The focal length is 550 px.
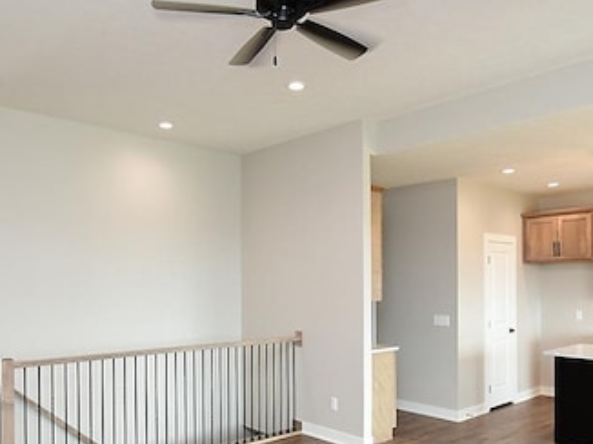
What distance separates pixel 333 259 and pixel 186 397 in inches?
88.2

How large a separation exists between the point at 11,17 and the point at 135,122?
2.13 m

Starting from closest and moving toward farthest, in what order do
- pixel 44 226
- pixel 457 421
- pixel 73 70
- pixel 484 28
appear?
pixel 484 28
pixel 73 70
pixel 44 226
pixel 457 421

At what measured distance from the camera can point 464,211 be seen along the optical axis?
22.3ft

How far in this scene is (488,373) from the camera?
6.94m

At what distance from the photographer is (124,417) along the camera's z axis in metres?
5.24

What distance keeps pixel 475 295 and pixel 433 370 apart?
1.08 meters

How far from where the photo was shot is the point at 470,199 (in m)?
6.92

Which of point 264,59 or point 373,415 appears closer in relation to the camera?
point 264,59

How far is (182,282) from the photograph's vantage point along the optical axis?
6.24 meters

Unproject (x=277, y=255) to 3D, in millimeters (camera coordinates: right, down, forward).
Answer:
(-214, 408, 6263)

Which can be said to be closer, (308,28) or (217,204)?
(308,28)

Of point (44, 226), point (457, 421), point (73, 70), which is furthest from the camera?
point (457, 421)

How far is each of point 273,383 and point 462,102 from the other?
348 centimetres

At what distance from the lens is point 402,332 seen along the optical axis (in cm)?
709

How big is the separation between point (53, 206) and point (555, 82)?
4.49 m

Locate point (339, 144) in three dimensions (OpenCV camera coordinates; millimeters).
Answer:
(434, -748, 5662)

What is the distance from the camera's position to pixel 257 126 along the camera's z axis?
18.6 feet

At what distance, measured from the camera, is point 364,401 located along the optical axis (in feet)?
16.9

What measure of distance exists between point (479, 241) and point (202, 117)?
3827 millimetres

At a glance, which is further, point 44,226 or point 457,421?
point 457,421

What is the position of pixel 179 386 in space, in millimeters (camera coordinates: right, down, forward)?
(-1331, 1884, 6072)

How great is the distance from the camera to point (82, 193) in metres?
5.57
